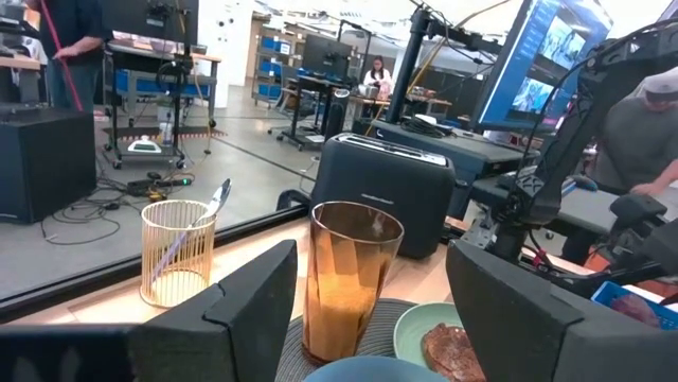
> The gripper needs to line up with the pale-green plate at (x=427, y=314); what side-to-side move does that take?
right by 9.7 centimetres
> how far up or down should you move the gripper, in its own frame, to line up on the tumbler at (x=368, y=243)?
down by 8.3 centimetres
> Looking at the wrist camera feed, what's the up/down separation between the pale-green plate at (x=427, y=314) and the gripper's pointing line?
down by 23.5 centimetres
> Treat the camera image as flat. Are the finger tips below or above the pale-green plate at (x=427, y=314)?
above
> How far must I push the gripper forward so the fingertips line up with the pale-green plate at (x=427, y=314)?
approximately 26.0 centimetres
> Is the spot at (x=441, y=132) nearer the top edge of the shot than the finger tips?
yes
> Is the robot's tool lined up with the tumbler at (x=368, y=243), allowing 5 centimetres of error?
no
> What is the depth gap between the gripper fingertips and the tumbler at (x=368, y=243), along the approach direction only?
approximately 16.4 centimetres
